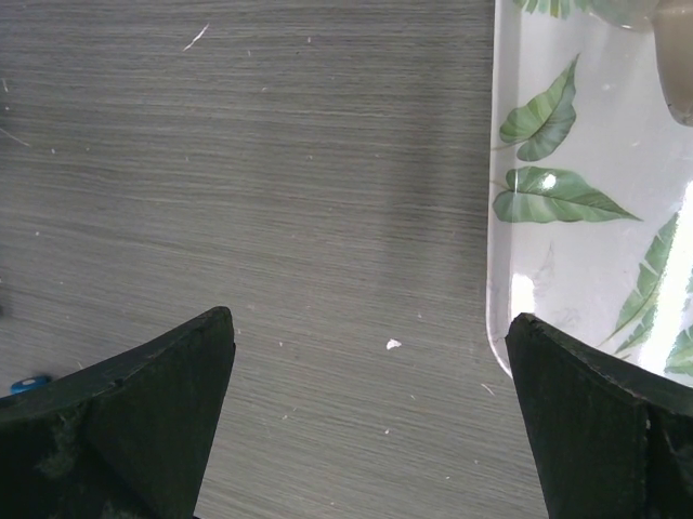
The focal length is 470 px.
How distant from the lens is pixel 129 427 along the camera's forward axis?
89 millimetres

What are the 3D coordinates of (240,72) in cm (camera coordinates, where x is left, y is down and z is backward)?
(6.8, -12.1, -30.9)

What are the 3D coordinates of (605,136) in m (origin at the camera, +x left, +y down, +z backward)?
(-0.133, -0.063, -0.230)

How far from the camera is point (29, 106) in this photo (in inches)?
15.08

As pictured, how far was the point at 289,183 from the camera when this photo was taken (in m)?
0.309

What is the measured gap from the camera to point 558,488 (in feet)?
0.342

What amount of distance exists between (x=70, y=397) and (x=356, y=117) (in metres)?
0.236

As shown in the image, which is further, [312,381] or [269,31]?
[312,381]

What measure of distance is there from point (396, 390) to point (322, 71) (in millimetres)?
207

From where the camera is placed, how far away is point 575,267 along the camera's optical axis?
247 millimetres

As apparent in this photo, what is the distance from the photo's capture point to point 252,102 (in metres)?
0.309

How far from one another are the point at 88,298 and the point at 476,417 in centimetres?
31.9

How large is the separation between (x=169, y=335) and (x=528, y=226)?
0.200 meters

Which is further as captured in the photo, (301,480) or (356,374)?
(301,480)

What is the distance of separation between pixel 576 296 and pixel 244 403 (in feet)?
0.802

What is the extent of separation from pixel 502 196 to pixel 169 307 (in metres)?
0.257

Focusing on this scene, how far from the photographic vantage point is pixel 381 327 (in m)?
0.301

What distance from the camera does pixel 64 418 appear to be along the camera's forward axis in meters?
0.072

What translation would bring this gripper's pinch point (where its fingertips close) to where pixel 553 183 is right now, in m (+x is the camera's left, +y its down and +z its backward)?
(-0.104, -0.061, -0.095)

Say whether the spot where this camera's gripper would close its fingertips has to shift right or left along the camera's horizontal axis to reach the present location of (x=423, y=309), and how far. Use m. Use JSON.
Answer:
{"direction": "right", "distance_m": 0.041}

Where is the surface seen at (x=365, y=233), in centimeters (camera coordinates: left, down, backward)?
(-1.2, -1.7, -29.4)

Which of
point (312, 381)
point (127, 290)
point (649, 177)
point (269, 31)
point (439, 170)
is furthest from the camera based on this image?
point (127, 290)

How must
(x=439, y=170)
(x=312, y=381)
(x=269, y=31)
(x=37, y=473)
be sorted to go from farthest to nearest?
(x=312, y=381) > (x=269, y=31) > (x=439, y=170) > (x=37, y=473)

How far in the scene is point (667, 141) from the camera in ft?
0.720

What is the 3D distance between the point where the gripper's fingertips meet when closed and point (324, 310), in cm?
16.8

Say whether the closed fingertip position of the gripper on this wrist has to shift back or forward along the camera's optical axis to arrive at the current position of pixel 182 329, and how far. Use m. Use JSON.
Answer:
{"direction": "back", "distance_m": 0.023}

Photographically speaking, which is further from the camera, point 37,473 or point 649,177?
point 649,177
